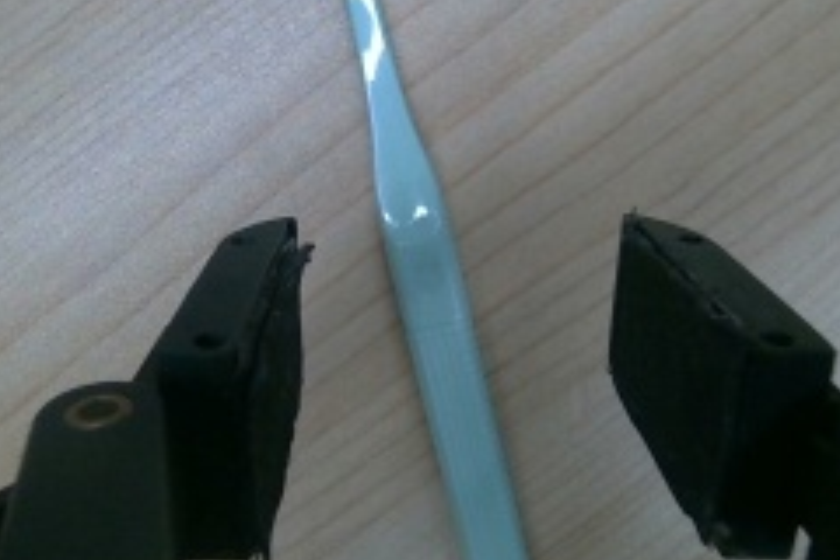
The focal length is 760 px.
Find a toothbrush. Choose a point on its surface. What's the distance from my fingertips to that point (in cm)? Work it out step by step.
Where the fingertips would meet: at (450, 278), depth ≈ 11.2 cm
Toothbrush: at (411, 197), depth ≈ 14.3 cm
Ahead = object depth - fingertip depth = 14.3 - 11.2 = 3.1 cm
Right of the fingertips ≈ -0.4 cm
Down from the fingertips ≈ -1.3 cm
Distance = √(ahead² + right² + down²) = √(3.1² + (-0.4)² + (-1.3)²) = 3.4 cm
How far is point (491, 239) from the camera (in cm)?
14.6
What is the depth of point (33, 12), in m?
0.142
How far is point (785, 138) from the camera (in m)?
0.142
